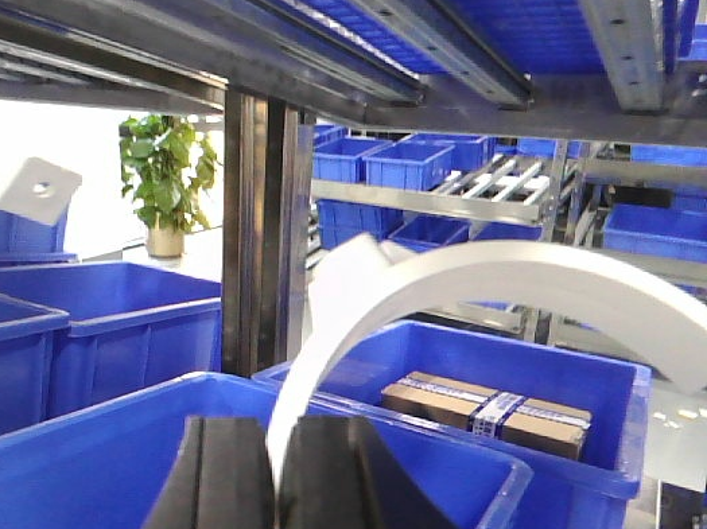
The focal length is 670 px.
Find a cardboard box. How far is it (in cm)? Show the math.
Location: (528, 421)
Endpoints: (386, 386), (586, 436)
Apparent size = √((586 − 386)² + (436 − 386)²) = 206 px
True size ≈ 26.7 cm
Depth = focal length × true size ÷ apparent size = 670 × 26.7 ÷ 206 = 86.8 cm
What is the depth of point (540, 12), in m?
0.590
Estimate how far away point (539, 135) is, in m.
0.855
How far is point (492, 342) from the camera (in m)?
1.014
